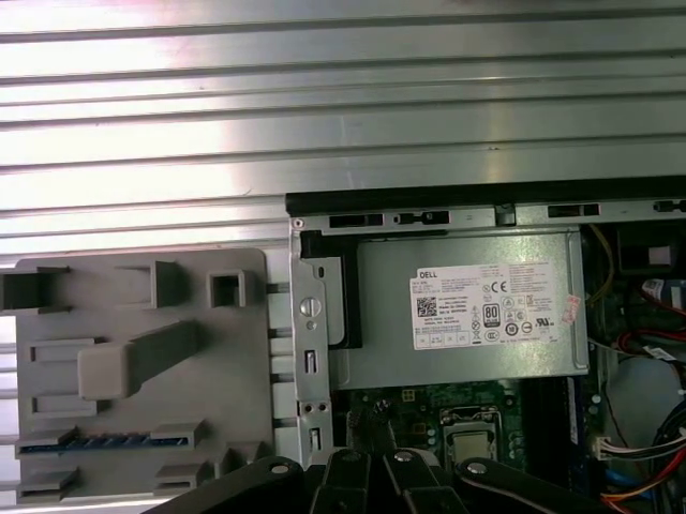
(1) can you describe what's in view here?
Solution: an opened desktop computer lies on a ribbed metal surface, with its power supply, green circuit board and some wiring showing. to its left is a grey plastic fixture with raised slots and holders, one of which has a blue-edged part in it. the dark gripper fingers poke in from the bottom of the view.
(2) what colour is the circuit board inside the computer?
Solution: green
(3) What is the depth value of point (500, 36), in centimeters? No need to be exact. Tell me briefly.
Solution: Maybe 39 cm.
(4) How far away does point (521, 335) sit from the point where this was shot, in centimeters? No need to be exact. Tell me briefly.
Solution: 22 cm from the camera.
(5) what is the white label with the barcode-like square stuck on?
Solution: the metal power supply
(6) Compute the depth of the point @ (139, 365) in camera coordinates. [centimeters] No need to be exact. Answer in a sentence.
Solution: The point @ (139, 365) sits about 25 cm away.
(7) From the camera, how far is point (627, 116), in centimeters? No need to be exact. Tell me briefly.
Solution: Maybe 39 cm.
